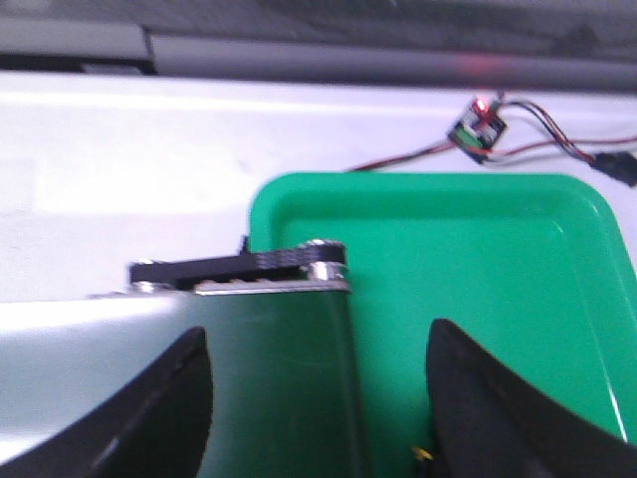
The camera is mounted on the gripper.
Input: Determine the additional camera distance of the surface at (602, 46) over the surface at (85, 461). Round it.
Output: 13 inches
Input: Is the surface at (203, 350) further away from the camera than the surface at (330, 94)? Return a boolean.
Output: false
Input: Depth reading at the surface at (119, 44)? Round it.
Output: 14 inches
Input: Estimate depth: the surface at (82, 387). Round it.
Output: 9 inches
